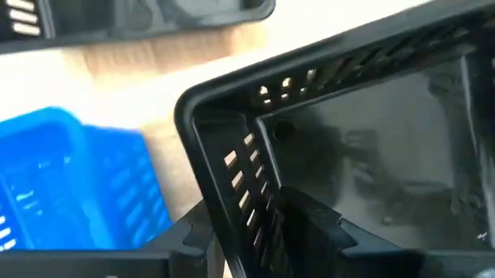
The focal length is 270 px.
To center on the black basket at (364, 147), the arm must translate right.
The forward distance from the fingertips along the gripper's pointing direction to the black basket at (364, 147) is 2.1 centimeters.
